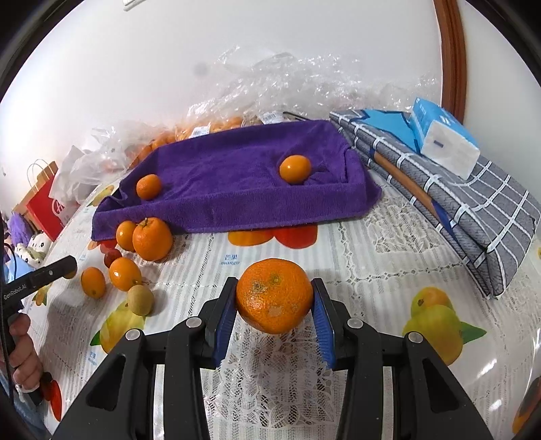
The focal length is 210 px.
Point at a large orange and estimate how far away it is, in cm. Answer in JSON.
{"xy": [275, 292], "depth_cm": 9.6}
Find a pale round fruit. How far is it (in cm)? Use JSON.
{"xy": [139, 295], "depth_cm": 13.5}
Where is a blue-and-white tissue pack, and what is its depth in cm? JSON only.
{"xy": [442, 139], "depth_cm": 18.2}
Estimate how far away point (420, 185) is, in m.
0.163
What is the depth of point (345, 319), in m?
0.079
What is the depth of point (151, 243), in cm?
16.6
